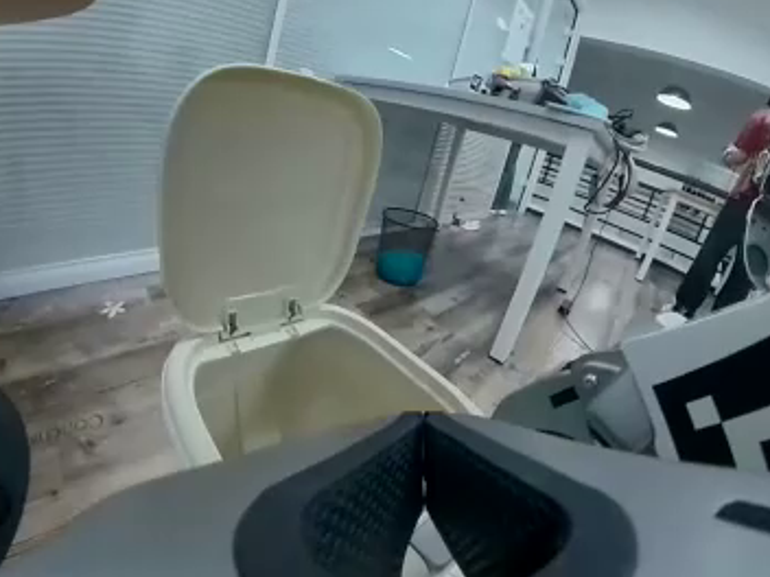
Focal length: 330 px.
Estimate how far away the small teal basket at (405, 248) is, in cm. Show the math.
True size ≈ 20.3 cm
Edge pixels: (379, 242), (430, 253)
Size in the image = √((430 - 379)² + (253 - 242)²) = 52 px
Distance = focal length · true size / size in the image = 330 · 20.3 / 52 = 128.8 cm
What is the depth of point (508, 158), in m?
2.540
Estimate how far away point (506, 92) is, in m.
0.991
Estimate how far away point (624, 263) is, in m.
2.474
